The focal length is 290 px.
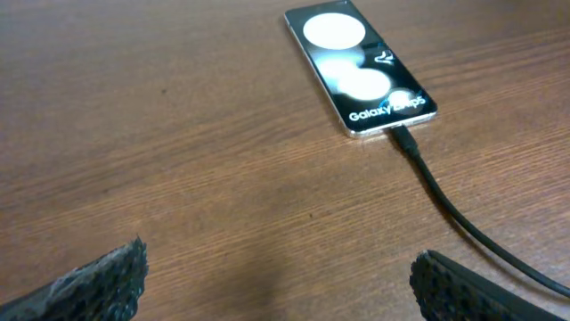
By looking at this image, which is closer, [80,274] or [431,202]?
[80,274]

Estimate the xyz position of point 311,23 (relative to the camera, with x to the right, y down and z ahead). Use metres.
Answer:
(0.024, -0.130, 0.272)

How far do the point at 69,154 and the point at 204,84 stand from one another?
0.11m

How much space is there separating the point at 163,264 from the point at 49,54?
0.25m

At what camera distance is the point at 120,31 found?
11.36 inches

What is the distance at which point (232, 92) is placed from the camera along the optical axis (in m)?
0.23

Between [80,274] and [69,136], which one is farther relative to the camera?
[69,136]

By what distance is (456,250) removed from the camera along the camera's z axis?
158mm

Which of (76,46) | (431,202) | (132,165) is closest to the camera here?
(431,202)

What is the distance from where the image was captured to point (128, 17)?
303mm

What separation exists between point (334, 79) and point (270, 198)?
0.363 ft

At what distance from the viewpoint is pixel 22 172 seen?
7.69 inches

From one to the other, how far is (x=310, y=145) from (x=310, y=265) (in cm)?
8.1

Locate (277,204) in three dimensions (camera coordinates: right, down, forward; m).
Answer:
(-0.005, 0.026, 0.177)

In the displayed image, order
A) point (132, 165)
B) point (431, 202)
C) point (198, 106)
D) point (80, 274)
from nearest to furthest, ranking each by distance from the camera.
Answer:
point (80, 274), point (431, 202), point (132, 165), point (198, 106)

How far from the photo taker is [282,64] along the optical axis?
0.25 m

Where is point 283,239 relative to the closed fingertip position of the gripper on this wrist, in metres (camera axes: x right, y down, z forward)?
(0.000, 0.010, 0.069)

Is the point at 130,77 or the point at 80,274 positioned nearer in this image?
the point at 80,274

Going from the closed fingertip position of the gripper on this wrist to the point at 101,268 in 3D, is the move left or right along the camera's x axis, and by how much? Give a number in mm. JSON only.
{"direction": "left", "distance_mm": 47}

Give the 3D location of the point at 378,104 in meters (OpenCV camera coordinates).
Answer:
(0.068, -0.041, 0.212)

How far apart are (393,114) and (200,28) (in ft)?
0.68

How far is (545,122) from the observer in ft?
0.68

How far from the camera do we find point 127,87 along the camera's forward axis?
0.789 feet

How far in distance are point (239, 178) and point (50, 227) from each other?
0.12 metres

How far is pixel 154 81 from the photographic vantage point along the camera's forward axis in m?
0.24

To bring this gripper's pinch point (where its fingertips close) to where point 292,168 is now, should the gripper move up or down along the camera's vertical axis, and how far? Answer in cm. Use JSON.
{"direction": "up", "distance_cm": 2.9}

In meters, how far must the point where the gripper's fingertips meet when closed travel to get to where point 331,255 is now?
0.07
